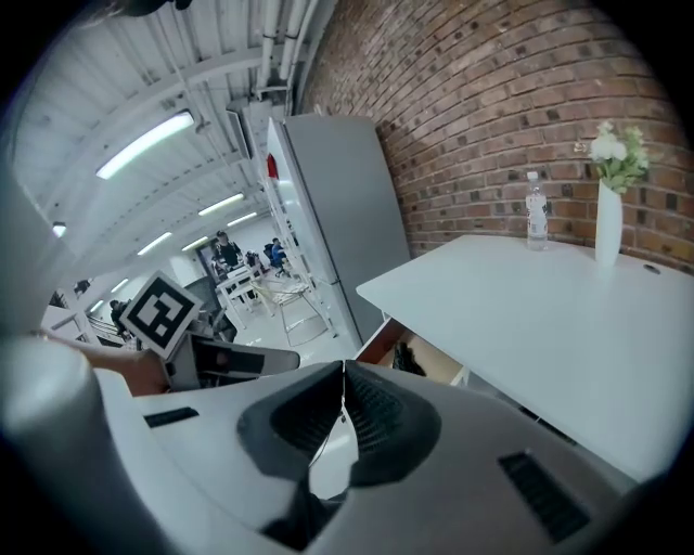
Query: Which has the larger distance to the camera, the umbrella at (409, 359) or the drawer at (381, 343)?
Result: the drawer
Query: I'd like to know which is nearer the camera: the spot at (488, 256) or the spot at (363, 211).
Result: the spot at (488, 256)
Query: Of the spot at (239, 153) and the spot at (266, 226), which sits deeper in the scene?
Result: the spot at (266, 226)
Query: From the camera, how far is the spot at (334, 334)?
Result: 1.452 metres
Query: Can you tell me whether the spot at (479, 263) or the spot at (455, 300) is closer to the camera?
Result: the spot at (455, 300)
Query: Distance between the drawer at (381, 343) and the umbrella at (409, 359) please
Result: 0.108 metres
